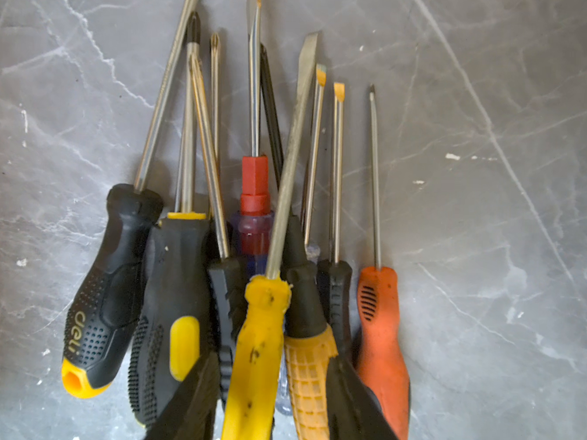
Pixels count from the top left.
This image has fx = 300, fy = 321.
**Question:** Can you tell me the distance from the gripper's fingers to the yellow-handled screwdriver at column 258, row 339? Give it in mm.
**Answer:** 10 millimeters.

